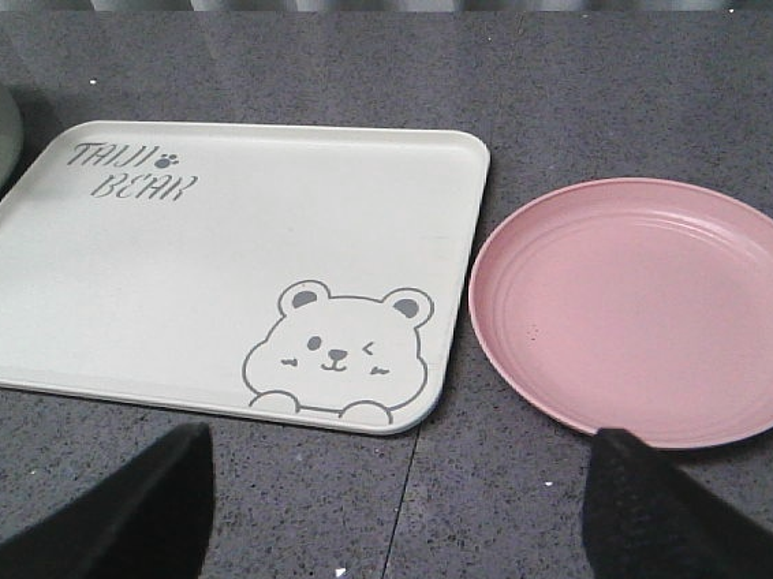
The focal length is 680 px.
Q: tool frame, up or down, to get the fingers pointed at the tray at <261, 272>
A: down
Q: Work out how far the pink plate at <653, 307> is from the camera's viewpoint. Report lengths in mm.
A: 408 mm
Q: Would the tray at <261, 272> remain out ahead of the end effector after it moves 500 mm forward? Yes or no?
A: no
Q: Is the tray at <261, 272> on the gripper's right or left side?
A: left
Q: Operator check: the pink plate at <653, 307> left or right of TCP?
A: right
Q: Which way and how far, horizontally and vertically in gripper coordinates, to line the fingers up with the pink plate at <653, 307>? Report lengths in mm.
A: right 151 mm and down 75 mm
